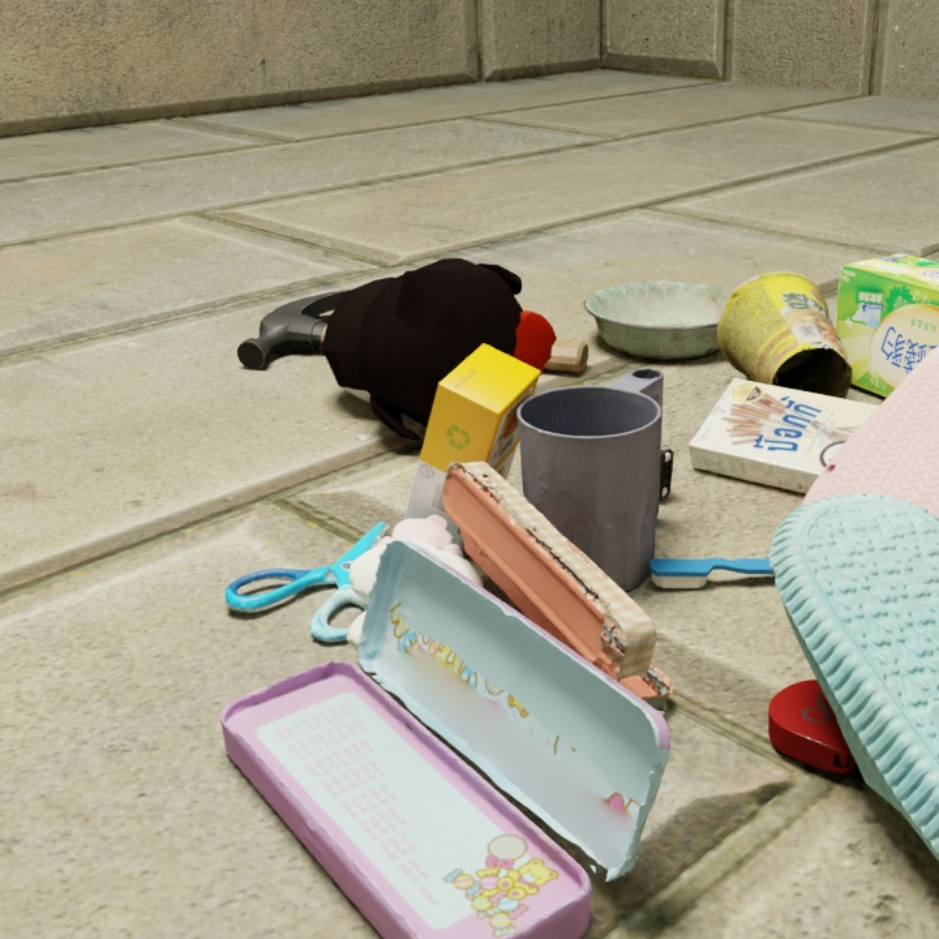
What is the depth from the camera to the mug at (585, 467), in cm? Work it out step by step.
Opposite edges: (630, 373), (628, 591)
True size across the line of sight ≈ 13.3 cm
Size in pixels = √((630 - 628)² + (591 - 373)²) = 218 px
Focal length ≈ 1200 px
Distance = focal length · true size / size in pixels = 1200 · 13.3 / 218 = 73.2 cm
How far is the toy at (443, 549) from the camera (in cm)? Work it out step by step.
Opposite edges: (346, 638), (480, 576)
True size across the line of sight ≈ 8.3 cm
Size in pixels = √((480 - 346)² + (638 - 576)²) = 148 px
Distance = focal length · true size / size in pixels = 1200 · 8.3 / 148 = 67.3 cm
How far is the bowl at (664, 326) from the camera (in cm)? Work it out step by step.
Opposite edges: (583, 305), (724, 305)
True size across the line of sight ≈ 13.3 cm
Size in pixels = 724 - 583 = 141 px
Distance = focal length · true size / size in pixels = 1200 · 13.3 / 141 = 113.2 cm
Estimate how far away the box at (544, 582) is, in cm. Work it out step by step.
Opposite edges: (445, 480), (670, 693)
True size across the line of sight ≈ 16.6 cm
Size in pixels = √((670 - 445)² + (693 - 480)²) = 310 px
Distance = focal length · true size / size in pixels = 1200 · 16.6 / 310 = 64.3 cm
